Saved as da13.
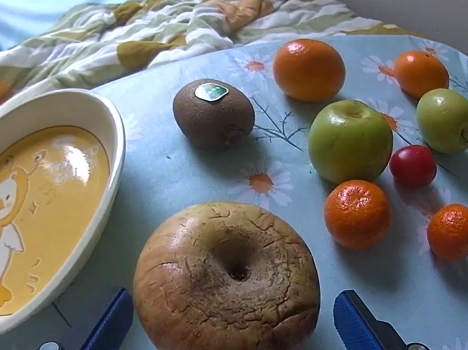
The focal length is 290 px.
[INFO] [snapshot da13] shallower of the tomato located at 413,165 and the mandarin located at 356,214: the mandarin
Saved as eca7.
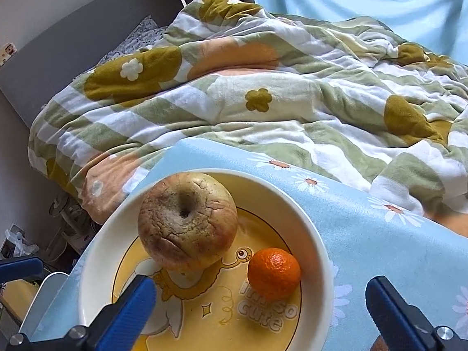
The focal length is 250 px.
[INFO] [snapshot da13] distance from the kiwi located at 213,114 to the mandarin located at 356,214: 4.0 inches
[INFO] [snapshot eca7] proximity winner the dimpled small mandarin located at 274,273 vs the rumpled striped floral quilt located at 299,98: the dimpled small mandarin
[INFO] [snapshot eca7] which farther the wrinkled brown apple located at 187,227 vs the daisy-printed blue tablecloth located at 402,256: the daisy-printed blue tablecloth
